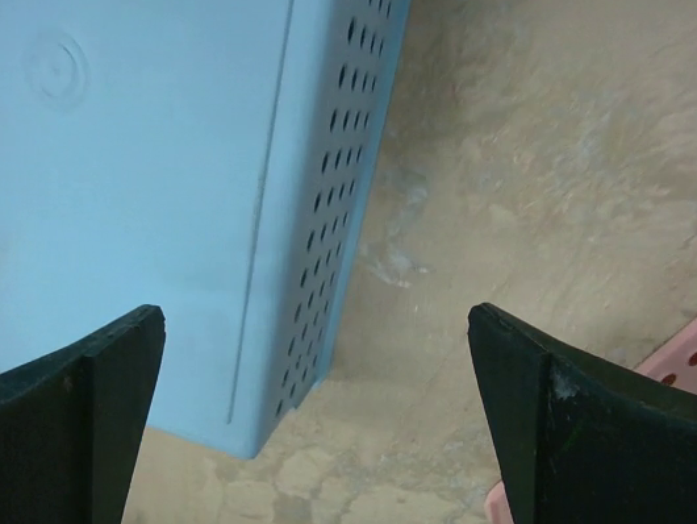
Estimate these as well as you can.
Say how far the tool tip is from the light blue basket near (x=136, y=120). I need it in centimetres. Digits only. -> 9.1
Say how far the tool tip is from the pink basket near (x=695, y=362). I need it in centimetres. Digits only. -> 18.2
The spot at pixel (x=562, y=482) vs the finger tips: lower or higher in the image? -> lower
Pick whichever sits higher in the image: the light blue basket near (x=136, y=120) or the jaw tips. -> the light blue basket near (x=136, y=120)
